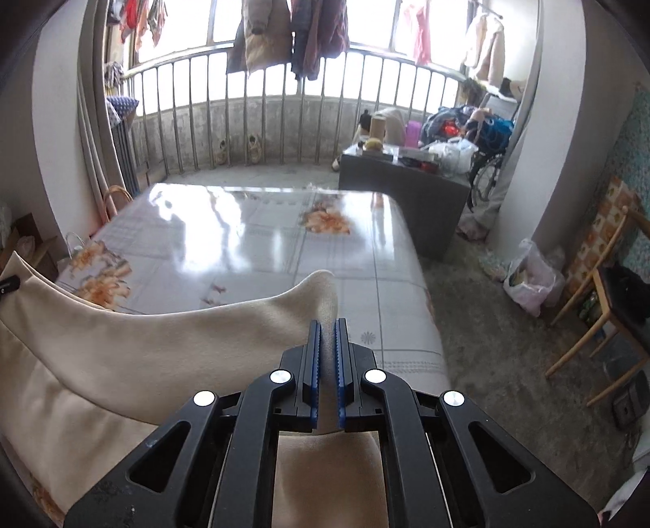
how far is the surface at (130, 364) from the surface at (383, 419) in real life
17.2 centimetres

Is the surface at (501, 257) in excess of 180 centimetres from the lens? Write 1 for yes and 0 for no.
0

What's the distance between the surface at (402, 358) and the surface at (320, 136)?
199.2 centimetres

How much distance lies between the surface at (429, 316) and the surface at (501, 257), point to point?
116.4 centimetres

